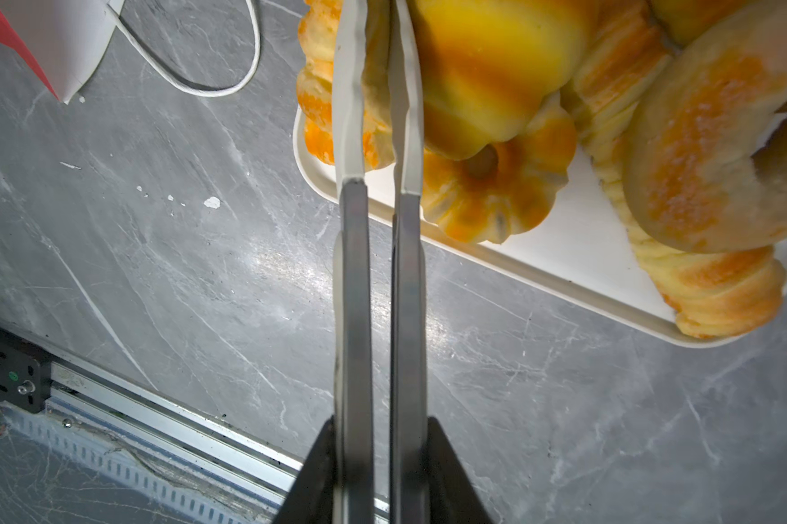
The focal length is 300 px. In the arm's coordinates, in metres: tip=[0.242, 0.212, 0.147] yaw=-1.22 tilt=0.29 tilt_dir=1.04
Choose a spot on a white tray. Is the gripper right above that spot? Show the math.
White tray: at (573, 259)
Going straight down, the gripper lands at: (376, 433)
Error right in the picture ≈ 0.106 m
Error up in the picture ≈ 0.024 m
Picture right, in the arm's axes = (cos(yaw), sin(yaw)) = (cos(-1.22), sin(-1.22)) = (0.344, -0.939)
Picture up, in the arm's axes = (-sin(yaw), cos(yaw)) = (0.939, 0.344)
Move = error right * picture right + error up * picture up = 0.106 * (0.344, -0.939) + 0.024 * (0.939, 0.344) = (0.059, -0.091) m
New position = tip + move = (0.242, 0.212) + (0.059, -0.091) = (0.301, 0.121) m
Length of the move = sqrt(0.059^2 + (-0.091)^2) = 0.108 m
Lined up (within 0.02 m)? 0.108 >= 0.02, so no
